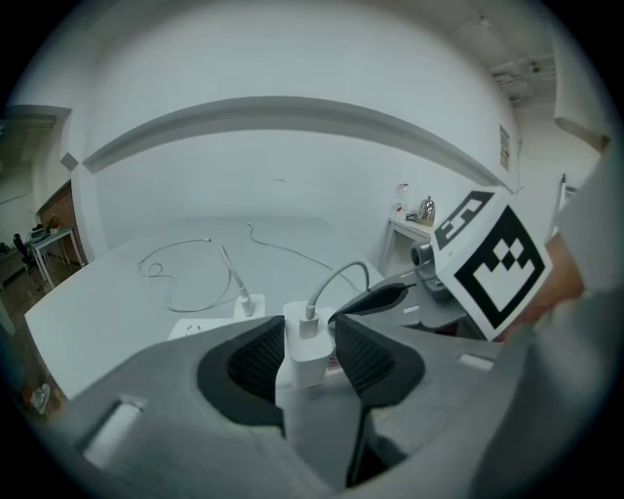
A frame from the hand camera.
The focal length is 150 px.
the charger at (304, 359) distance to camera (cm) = 9
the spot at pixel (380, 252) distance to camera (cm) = 124
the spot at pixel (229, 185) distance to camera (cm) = 93
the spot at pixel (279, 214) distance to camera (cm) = 105
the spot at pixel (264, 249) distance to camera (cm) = 46
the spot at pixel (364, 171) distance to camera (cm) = 97
